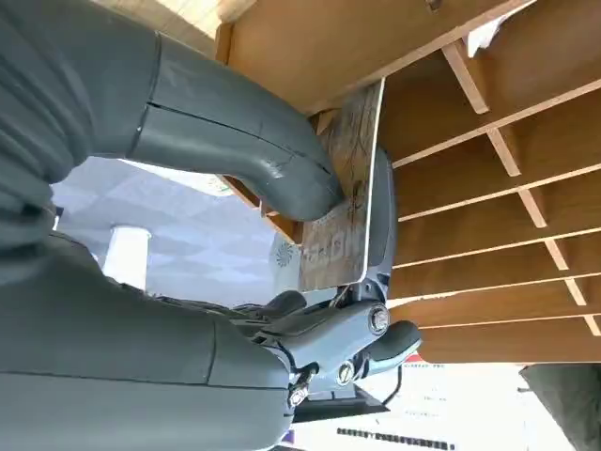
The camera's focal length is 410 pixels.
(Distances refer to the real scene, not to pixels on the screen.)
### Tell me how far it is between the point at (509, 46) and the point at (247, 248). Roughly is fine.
306 cm

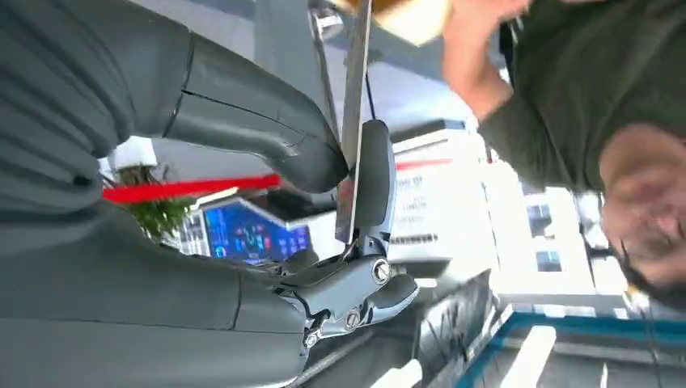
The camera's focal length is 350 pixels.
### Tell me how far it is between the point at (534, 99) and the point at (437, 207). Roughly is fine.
415 cm

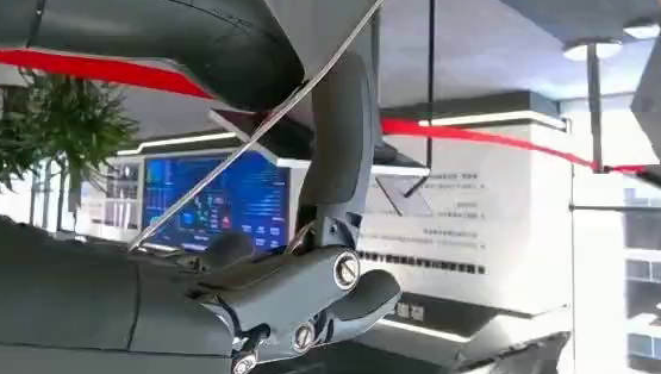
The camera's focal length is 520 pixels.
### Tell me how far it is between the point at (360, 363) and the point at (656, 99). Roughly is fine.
339 cm

